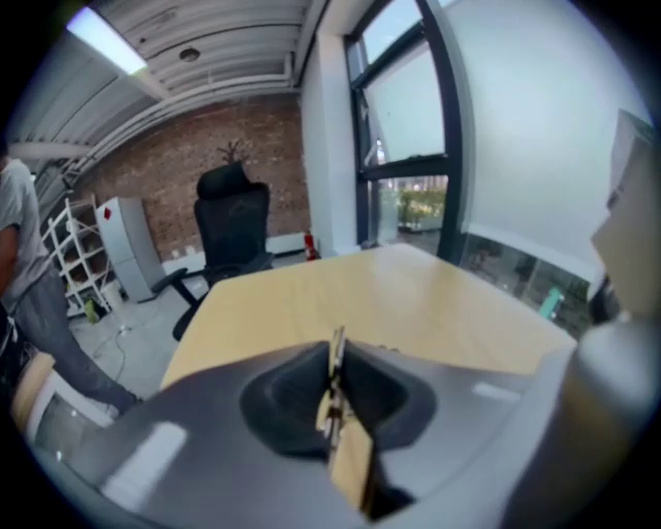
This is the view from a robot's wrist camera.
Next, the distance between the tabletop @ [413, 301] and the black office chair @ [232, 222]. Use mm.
936
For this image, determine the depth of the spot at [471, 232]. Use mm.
590
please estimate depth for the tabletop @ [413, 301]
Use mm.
256
